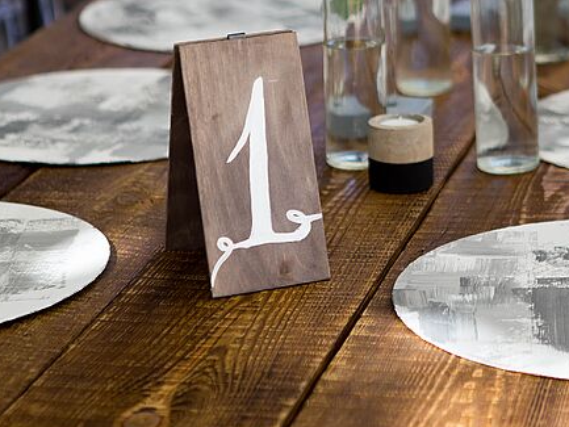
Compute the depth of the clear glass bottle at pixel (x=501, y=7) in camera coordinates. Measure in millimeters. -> 2378
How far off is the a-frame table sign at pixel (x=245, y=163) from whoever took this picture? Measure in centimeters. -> 216.7
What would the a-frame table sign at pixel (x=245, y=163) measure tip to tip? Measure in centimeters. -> 21.6
